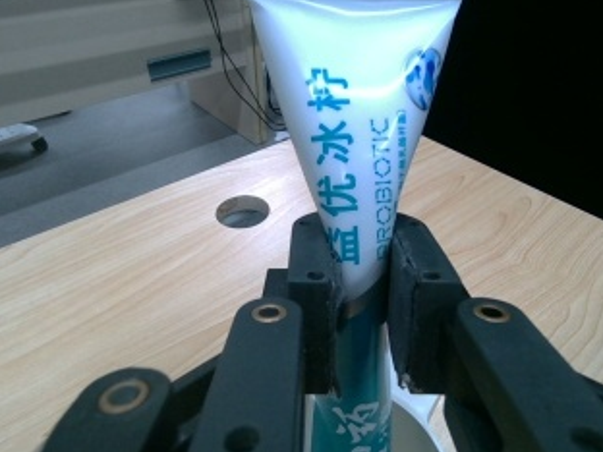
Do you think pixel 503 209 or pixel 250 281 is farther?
pixel 503 209

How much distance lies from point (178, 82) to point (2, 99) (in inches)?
18.77

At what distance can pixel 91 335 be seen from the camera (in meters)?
0.287

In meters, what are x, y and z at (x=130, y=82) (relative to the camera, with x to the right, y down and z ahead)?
(-0.511, -0.432, 1.264)

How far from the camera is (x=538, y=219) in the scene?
373mm

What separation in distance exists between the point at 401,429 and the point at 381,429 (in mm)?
53

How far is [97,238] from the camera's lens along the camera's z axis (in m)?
0.363

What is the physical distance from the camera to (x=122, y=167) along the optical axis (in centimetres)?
155.7

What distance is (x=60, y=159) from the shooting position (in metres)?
1.604

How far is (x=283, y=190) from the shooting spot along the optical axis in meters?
0.416

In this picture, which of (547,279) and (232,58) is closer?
(547,279)

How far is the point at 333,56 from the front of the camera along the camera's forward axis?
7.2 cm

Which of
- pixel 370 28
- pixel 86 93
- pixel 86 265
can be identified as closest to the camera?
pixel 370 28

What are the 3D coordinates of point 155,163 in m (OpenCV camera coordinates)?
(-0.540, -0.234, 1.569)

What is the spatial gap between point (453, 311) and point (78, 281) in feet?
1.052

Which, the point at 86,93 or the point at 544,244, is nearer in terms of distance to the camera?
the point at 544,244

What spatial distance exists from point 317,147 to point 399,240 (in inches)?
1.10

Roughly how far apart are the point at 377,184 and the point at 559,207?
1.246 ft

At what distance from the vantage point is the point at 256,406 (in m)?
0.053

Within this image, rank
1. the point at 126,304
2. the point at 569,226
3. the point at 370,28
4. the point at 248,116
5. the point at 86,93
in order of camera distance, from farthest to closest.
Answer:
the point at 248,116 > the point at 86,93 > the point at 569,226 > the point at 126,304 > the point at 370,28

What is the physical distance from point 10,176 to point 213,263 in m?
1.537

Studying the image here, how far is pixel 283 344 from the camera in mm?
64

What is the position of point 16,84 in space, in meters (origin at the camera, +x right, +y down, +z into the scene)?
(-0.740, -0.370, 1.101)
